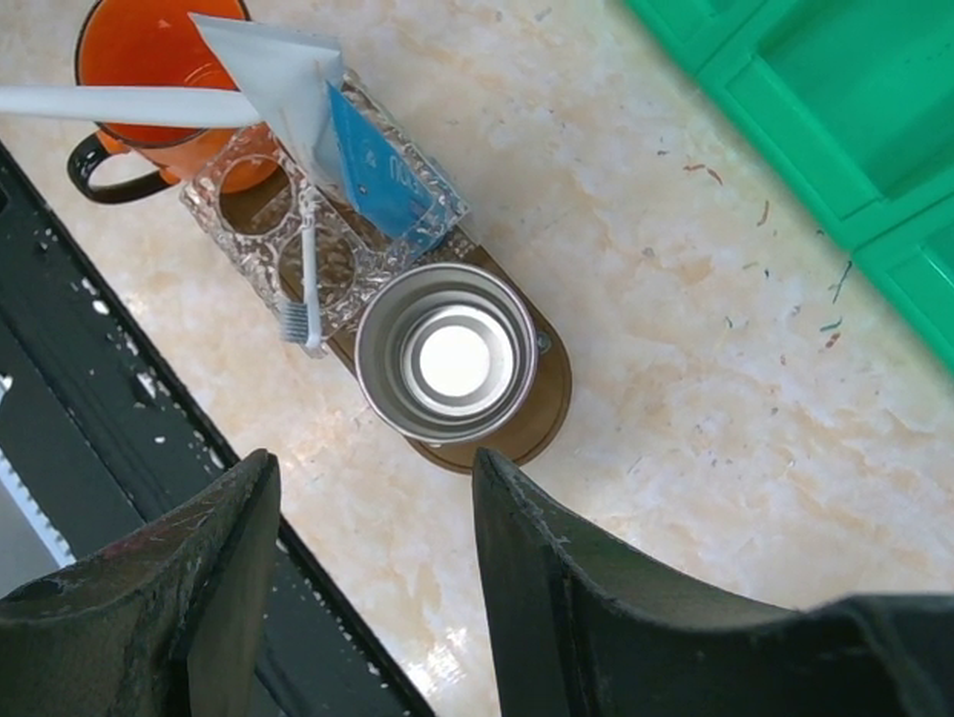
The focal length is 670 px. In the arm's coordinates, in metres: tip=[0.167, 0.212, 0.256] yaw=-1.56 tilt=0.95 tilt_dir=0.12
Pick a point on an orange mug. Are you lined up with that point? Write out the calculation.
Orange mug: pixel (141, 49)
Where the gripper would land if lowered vertically: (426, 445)
Error right in the image ≈ -0.149 m
Error up in the image ≈ 0.201 m
Image right, in the arm's axes = (cos(yaw), sin(yaw)) = (cos(-1.56), sin(-1.56)) = (0.011, -1.000)
Image up, in the arm's axes = (-sin(yaw), cos(yaw)) = (1.000, 0.011)
Move = error right × image right + error up × image up = -0.149 × (0.011, -1.000) + 0.201 × (1.000, 0.011) = (0.199, 0.151) m
Goal = tip + move = (0.167, 0.212) + (0.199, 0.151) = (0.366, 0.363) m
Distance to move = √(0.199² + 0.151²) = 0.250 m
Lined up (within 0.02 m)? 0.250 ≥ 0.02, so no
